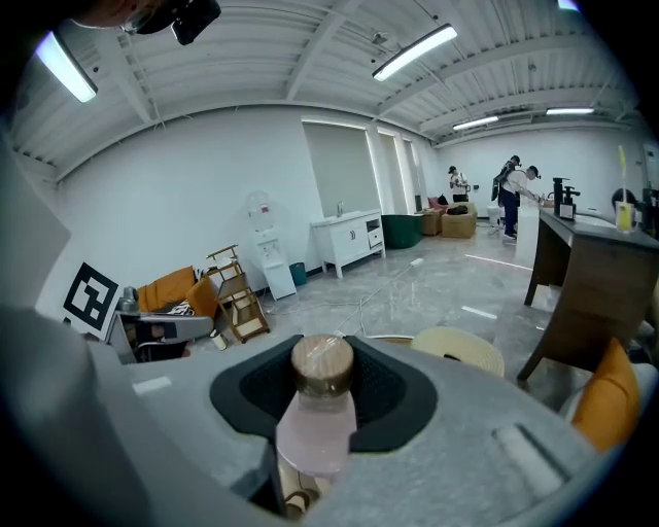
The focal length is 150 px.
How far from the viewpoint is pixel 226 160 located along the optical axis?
1584 millimetres

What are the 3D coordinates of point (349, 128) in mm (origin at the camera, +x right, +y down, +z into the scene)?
(466, -2560, 2460)

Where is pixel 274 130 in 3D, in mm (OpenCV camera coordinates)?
(-729, -1866, 1786)

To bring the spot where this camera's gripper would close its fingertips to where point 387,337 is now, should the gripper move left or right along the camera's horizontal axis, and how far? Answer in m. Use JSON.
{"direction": "right", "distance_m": 0.210}

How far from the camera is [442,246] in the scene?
2.29 metres

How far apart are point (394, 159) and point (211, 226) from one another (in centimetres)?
393.8

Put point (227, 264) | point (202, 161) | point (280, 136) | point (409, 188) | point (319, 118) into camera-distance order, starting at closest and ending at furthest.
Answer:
point (227, 264), point (202, 161), point (280, 136), point (319, 118), point (409, 188)

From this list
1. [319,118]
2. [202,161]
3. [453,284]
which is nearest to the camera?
[453,284]

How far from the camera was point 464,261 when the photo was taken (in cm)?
161.1

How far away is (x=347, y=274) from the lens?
7.063 ft

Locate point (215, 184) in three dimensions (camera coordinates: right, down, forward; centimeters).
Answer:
(-135.8, -94.0, 158.5)

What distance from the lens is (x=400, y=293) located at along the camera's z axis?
1409mm

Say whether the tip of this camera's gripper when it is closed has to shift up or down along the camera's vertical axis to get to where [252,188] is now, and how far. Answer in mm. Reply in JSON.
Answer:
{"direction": "up", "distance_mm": 983}

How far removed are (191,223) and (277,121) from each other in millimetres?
1851

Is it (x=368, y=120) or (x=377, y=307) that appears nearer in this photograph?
(x=377, y=307)

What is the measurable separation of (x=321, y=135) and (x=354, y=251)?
2.05 metres

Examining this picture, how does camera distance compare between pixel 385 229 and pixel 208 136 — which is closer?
pixel 208 136

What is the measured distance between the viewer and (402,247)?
2.64 meters

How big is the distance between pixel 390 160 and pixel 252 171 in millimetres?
2999

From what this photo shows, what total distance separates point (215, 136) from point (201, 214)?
3.494ft

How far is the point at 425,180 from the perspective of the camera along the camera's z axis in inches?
140.25

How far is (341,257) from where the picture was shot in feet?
6.67

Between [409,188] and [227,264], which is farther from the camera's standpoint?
[409,188]

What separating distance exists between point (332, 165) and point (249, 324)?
256.1 centimetres

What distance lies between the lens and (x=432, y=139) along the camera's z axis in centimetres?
339.8

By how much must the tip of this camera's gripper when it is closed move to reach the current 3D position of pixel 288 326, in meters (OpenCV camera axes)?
(-0.318, 0.535, 1.196)

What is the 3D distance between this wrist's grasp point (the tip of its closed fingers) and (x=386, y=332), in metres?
1.09
